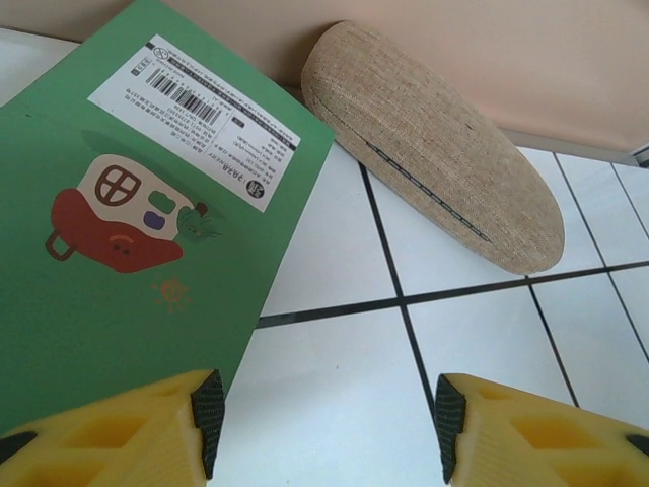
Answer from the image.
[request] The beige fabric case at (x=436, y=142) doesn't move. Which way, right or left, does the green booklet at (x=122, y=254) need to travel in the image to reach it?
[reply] right
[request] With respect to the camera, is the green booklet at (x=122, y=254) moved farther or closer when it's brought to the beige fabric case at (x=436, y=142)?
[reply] farther
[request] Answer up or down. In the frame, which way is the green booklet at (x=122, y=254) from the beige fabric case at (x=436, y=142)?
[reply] down
